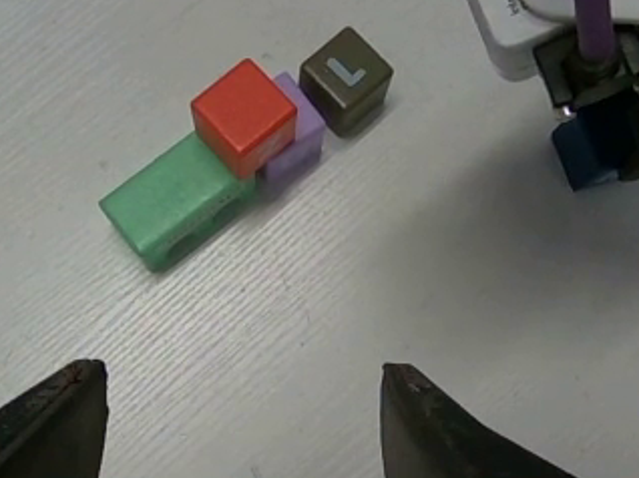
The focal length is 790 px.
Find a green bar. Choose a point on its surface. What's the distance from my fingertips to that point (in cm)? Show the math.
Where the fingertips would meet: at (239, 379), depth ≈ 14.9 cm
Green bar: at (183, 197), depth ≈ 32.2 cm
Ahead = object depth - fingertip depth = 32.2 - 14.9 = 17.3 cm
Right of the fingertips ≈ -2.9 cm
Down from the fingertips ≈ -5.5 cm
Total distance = sqrt(ahead^2 + right^2 + down^2) = sqrt(17.3^2 + (-2.9)^2 + (-5.5)^2) = 18.4 cm
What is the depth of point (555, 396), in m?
0.336
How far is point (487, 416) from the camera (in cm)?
33.4
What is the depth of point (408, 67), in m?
0.364
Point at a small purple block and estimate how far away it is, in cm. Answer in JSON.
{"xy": [304, 153], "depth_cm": 34.5}
